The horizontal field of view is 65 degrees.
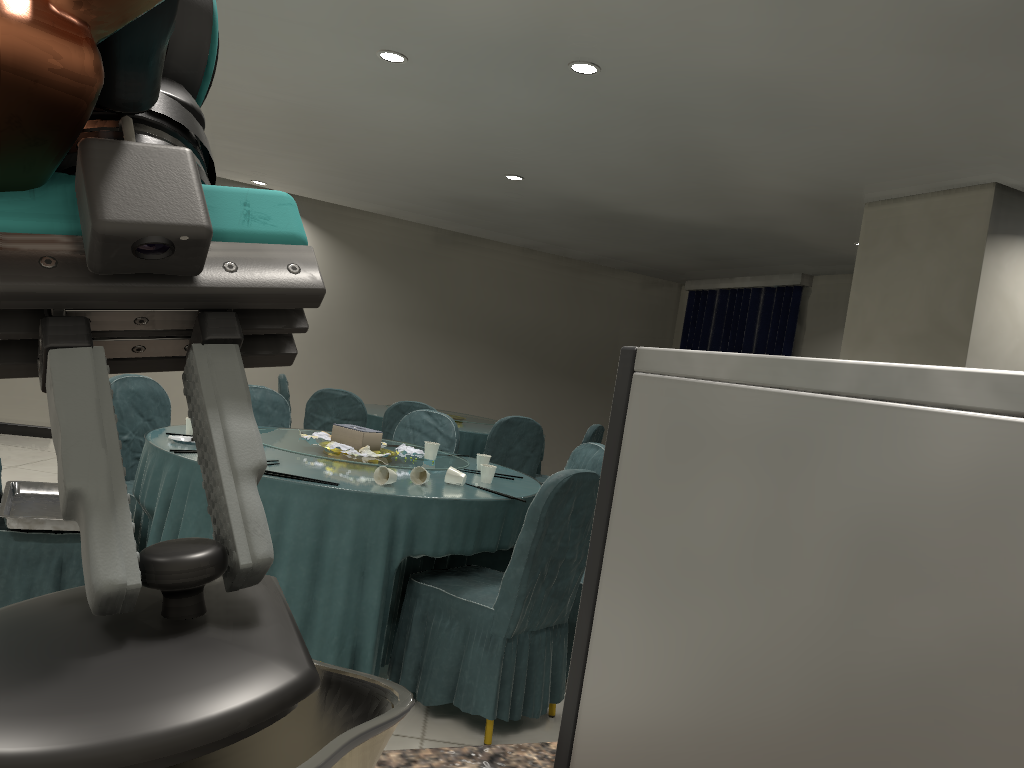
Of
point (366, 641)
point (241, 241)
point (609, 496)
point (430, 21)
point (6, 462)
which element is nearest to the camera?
point (241, 241)

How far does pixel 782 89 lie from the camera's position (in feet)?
11.196

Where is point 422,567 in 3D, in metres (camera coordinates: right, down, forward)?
(-0.348, 0.714, 3.109)

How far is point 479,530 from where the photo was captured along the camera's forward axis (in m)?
2.870

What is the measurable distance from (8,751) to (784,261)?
24.949 ft

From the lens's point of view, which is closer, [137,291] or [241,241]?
[137,291]

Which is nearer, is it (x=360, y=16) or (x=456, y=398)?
(x=360, y=16)

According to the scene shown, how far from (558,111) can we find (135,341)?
4.152 m

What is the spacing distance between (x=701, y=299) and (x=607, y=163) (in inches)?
174.73

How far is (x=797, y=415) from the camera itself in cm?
36.6

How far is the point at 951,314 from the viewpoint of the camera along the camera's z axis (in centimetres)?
428.0

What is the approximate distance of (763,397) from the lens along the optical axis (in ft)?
1.272

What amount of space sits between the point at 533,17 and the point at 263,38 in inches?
56.86

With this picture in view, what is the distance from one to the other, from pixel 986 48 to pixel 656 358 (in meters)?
3.020

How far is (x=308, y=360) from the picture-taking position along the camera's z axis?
7947 millimetres

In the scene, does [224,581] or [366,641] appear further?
[366,641]

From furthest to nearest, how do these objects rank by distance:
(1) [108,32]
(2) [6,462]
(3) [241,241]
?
(2) [6,462] → (3) [241,241] → (1) [108,32]

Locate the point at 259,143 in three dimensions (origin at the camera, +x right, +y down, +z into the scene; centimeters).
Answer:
(-186.5, -177.6, 590.0)

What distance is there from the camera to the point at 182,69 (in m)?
0.306

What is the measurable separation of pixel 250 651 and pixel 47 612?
0.224 feet

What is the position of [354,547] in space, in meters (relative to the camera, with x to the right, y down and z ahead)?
(-0.516, 0.535, 2.615)

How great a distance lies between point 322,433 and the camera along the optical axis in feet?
11.496

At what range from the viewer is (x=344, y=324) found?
806.2cm
